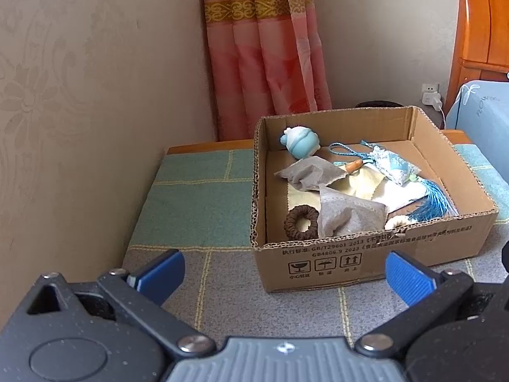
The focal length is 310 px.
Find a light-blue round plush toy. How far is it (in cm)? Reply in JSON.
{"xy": [300, 142], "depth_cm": 43.2}
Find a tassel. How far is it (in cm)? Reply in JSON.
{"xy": [395, 168], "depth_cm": 38.2}
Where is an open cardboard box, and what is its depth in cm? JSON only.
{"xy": [372, 259], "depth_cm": 28.4}
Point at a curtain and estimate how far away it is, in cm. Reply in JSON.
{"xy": [260, 24], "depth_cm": 75.3}
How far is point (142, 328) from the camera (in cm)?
6.5
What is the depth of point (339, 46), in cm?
116.8
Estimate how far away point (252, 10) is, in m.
0.733
